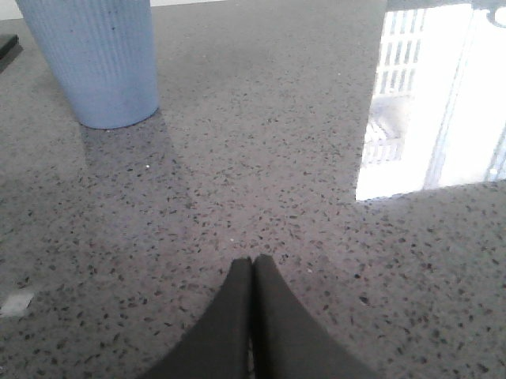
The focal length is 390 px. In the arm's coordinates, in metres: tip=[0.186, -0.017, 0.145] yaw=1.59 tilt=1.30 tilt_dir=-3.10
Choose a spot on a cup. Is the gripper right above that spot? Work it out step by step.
Cup: at (91, 59)
Going straight down, the gripper lands at: (266, 342)
Error right in the image ≈ -0.091 m
Error up in the image ≈ 0.150 m
Image right, in the arm's axes = (cos(yaw), sin(yaw)) = (cos(1.59), sin(1.59)) = (-0.019, 1.000)
Image up, in the arm's axes = (-sin(yaw), cos(yaw)) = (-1.000, -0.019)
Move = error right × image right + error up × image up = -0.091 × (-0.019, 1.000) + 0.150 × (-1.000, -0.019) = (-0.148, -0.094) m
New position = tip + move = (0.186, -0.017) + (-0.148, -0.094) = (0.038, -0.111) m
Distance to move = √((-0.148)² + (-0.094)²) = 0.175 m
Lined up (within 0.02 m)? 0.175 ≥ 0.02, so no
